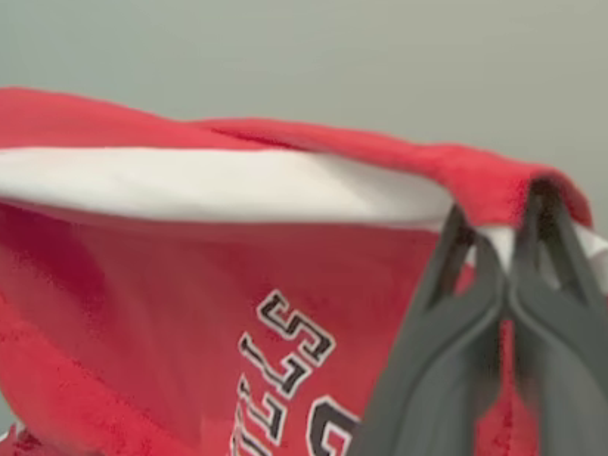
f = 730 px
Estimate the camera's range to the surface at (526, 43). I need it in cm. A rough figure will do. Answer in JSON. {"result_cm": 55}
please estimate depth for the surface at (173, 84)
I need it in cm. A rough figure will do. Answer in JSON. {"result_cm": 81}
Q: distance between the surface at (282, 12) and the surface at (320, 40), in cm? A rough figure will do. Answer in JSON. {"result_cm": 4}
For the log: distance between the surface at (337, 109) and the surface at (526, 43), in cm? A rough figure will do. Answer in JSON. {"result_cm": 21}
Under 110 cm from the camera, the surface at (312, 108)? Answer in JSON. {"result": true}
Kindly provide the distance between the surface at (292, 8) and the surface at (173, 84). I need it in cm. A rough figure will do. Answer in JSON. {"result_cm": 20}
